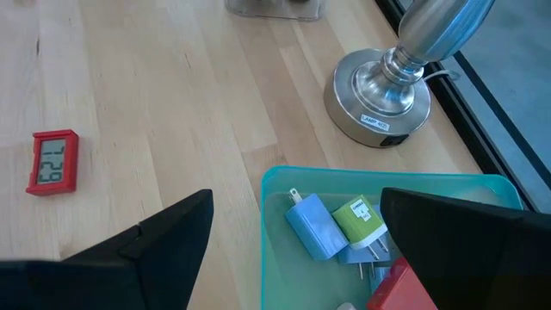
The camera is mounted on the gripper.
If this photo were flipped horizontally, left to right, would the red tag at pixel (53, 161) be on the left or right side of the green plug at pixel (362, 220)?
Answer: Right.
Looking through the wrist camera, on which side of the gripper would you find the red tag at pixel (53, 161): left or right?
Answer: Left.
